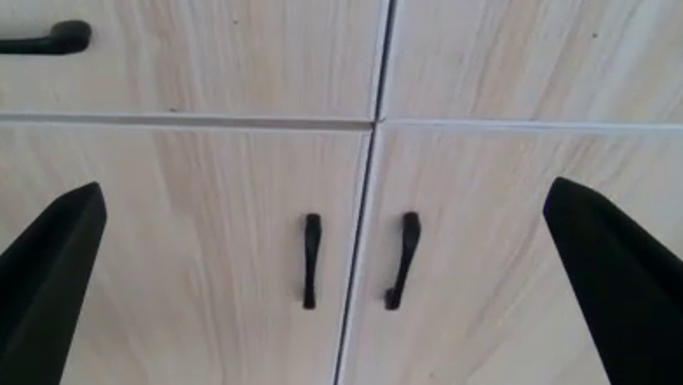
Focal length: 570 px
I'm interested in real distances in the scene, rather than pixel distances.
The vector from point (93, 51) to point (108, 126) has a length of 0.068 m.
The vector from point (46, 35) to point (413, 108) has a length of 0.229 m.
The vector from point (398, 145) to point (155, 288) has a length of 0.307 m.
